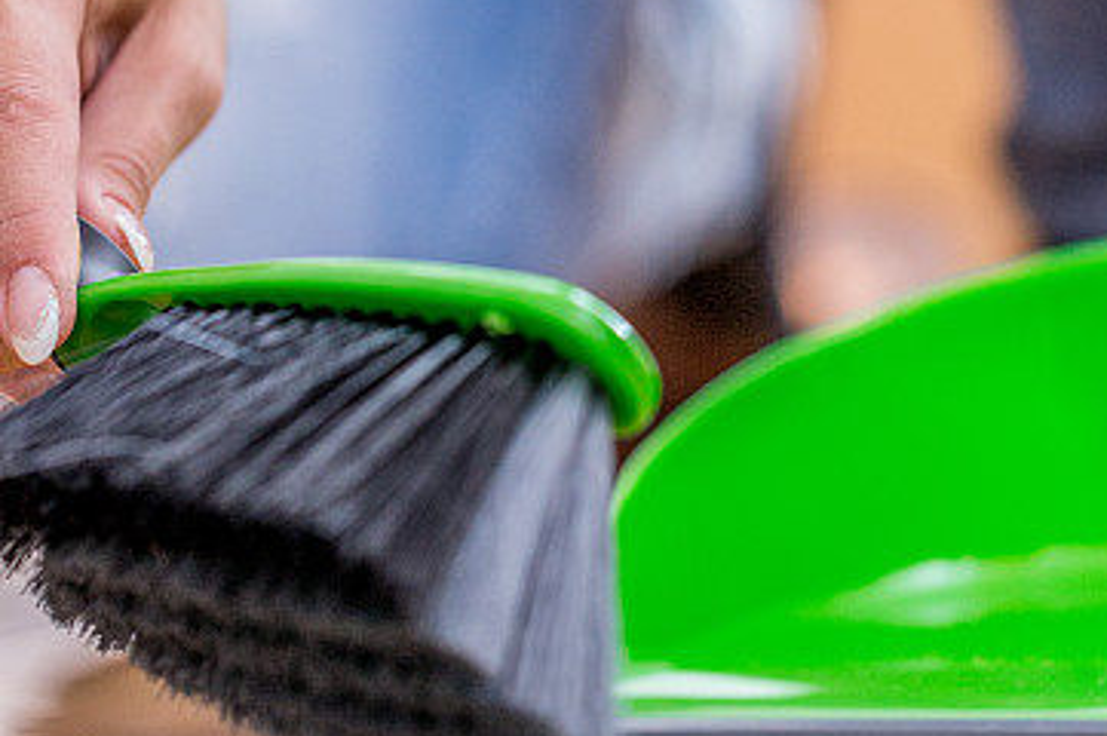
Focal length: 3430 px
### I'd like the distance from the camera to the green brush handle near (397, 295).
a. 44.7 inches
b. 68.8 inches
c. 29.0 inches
c

